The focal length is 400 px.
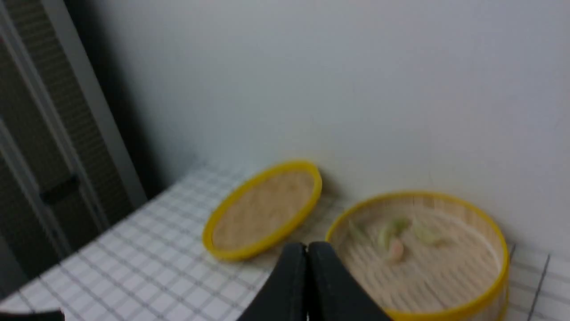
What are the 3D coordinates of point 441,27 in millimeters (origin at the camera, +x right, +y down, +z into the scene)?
(187, -163, 485)

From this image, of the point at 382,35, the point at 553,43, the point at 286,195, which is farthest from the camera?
the point at 286,195

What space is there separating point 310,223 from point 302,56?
284mm

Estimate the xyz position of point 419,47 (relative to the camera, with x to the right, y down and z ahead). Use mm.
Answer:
(171, -148, 513)

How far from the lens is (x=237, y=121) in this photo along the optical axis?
2.667 ft

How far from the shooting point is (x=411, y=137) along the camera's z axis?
1.955 ft

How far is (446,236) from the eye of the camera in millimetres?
589

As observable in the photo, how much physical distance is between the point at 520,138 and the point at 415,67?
158 mm

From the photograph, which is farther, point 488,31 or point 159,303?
point 159,303

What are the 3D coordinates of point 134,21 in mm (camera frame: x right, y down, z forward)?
(-306, -291, 825)

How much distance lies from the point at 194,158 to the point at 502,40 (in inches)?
28.38

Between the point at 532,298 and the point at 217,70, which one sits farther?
the point at 217,70

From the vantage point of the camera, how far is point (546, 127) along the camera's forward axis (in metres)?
0.48

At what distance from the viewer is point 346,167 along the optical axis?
0.71 metres

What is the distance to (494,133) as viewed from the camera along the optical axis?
0.52 meters

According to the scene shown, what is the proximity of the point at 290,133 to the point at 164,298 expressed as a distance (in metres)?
0.35

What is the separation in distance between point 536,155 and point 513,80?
10.5 cm

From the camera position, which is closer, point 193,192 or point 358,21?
point 358,21

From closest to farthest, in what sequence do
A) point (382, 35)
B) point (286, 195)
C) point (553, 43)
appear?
point (553, 43) → point (382, 35) → point (286, 195)

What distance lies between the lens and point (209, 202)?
0.83 m

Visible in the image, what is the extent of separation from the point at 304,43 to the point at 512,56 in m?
0.28

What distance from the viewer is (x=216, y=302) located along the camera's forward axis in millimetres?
611

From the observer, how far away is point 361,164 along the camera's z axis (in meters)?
0.68
